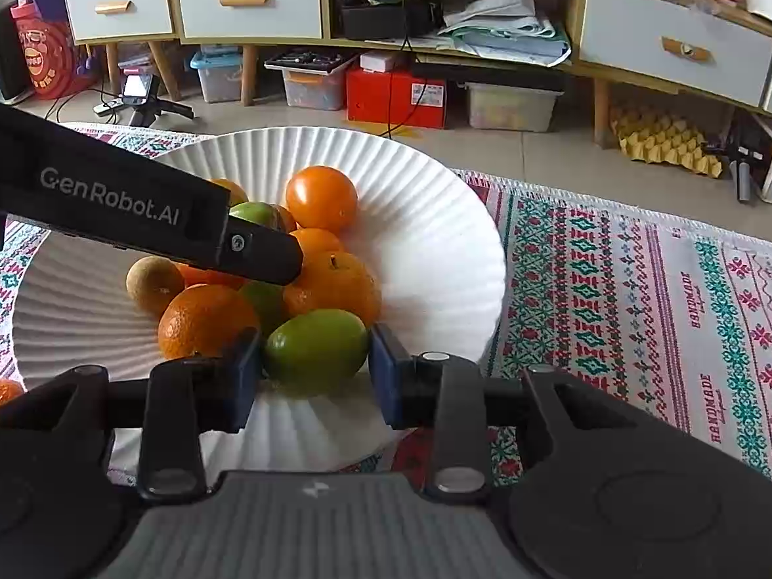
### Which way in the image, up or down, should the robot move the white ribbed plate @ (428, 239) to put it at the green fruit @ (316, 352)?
down

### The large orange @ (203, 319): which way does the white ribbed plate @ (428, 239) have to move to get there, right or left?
left

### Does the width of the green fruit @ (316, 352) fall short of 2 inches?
yes

